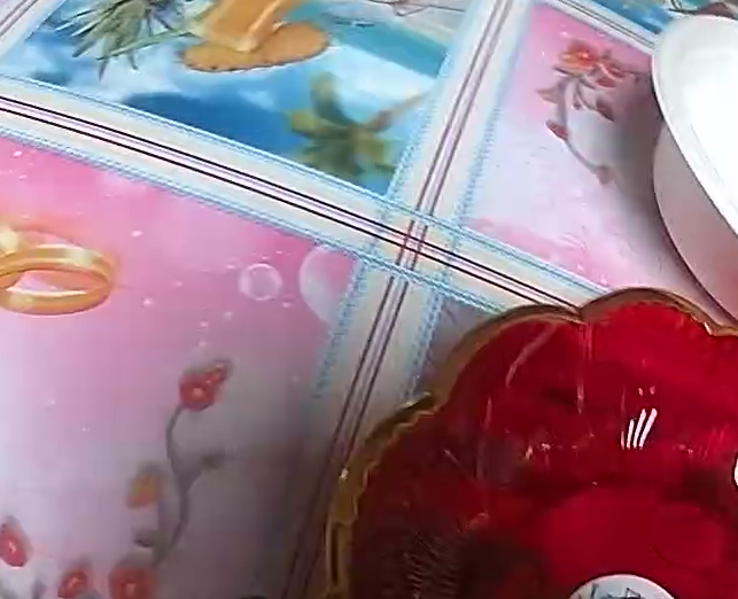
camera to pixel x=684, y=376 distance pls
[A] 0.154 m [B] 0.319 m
A
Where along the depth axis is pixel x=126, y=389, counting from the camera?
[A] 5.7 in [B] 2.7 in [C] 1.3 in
A
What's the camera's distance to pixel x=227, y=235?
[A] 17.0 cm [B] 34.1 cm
A
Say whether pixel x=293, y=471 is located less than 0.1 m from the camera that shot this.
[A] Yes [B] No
B
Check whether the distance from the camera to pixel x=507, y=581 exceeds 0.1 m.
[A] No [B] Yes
B
